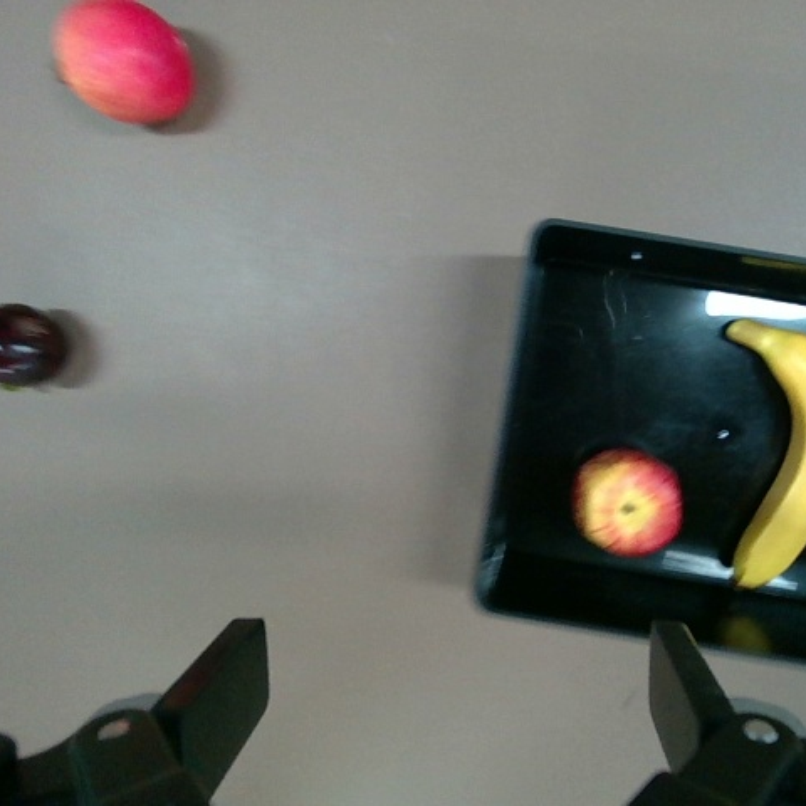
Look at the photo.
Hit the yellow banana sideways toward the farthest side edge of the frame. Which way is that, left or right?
left
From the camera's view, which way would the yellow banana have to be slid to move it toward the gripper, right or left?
left
